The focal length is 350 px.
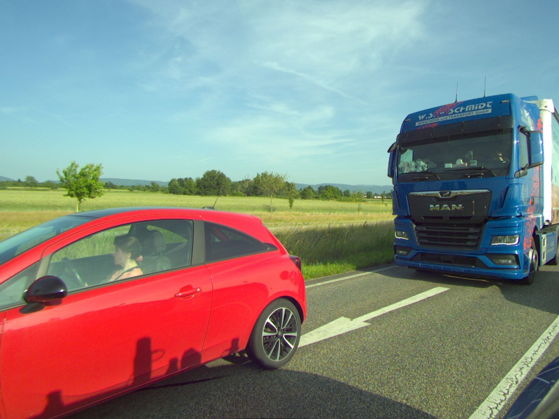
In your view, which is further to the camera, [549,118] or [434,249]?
[549,118]

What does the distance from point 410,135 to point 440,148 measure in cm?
127

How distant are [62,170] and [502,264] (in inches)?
1026

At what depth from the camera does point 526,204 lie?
6.57 m

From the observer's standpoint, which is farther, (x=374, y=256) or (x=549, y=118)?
(x=374, y=256)

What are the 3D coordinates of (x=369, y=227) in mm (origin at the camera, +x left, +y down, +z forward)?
(-5237, 1012, 20359)

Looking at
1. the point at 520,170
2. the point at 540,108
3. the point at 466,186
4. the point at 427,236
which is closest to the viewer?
the point at 520,170

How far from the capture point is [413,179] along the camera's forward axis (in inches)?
296

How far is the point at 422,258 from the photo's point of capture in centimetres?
739

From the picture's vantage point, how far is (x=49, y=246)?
2.08 metres

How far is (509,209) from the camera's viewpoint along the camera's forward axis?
251 inches

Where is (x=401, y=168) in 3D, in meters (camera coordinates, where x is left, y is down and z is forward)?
(-2.72, -0.88, 7.83)

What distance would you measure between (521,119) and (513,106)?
0.28 meters

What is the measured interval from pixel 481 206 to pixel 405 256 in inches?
71.1

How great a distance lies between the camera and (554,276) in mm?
7775

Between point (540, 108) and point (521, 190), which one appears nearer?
point (521, 190)

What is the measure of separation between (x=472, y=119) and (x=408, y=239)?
2619 millimetres

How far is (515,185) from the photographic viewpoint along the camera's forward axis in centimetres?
633

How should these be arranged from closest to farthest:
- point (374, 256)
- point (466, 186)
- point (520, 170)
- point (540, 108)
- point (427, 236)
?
point (520, 170) → point (466, 186) → point (427, 236) → point (540, 108) → point (374, 256)

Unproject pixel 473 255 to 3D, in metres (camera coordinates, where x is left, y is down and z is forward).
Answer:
(-3.72, 0.84, 6.82)

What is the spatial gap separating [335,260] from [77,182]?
67.9 feet

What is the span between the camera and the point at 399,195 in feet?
25.6

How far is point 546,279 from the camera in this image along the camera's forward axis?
7.48 metres
